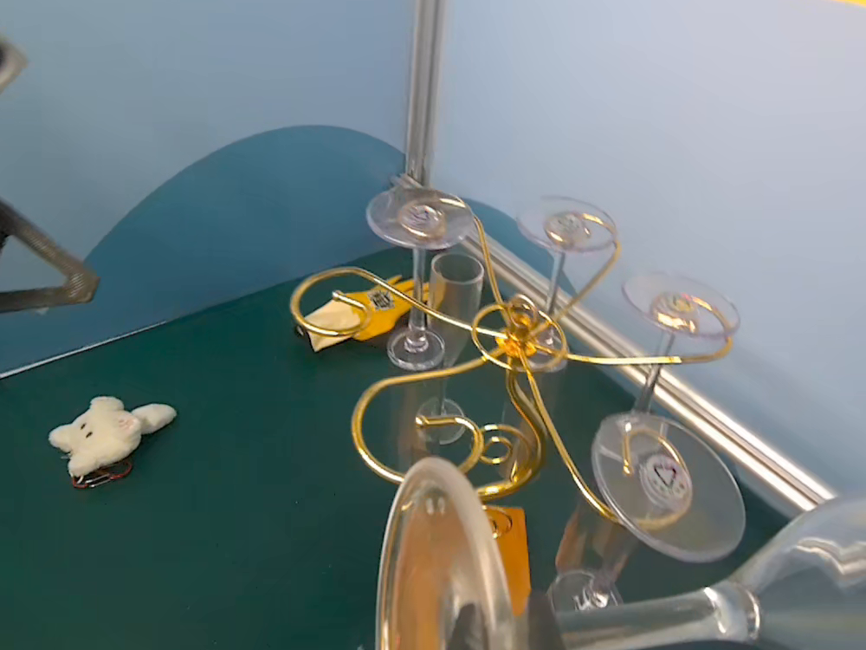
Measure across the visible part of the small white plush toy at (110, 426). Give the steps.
Real size: about 7.0 cm
Edge pixels: (91, 401), (131, 453)
Apparent size = sqrt((131 - 91)^2 + (453 - 401)^2) = 66 px
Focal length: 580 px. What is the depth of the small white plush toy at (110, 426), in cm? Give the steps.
Distance from the camera = focal length * real size / apparent size = 580 * 7.0 / 66 = 61.5 cm
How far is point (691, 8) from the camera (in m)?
0.607
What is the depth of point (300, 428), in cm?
67.7
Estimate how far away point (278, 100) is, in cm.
80.9
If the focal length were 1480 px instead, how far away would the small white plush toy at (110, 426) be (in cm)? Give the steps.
Distance from the camera = focal length * real size / apparent size = 1480 * 7.0 / 66 = 157.0 cm
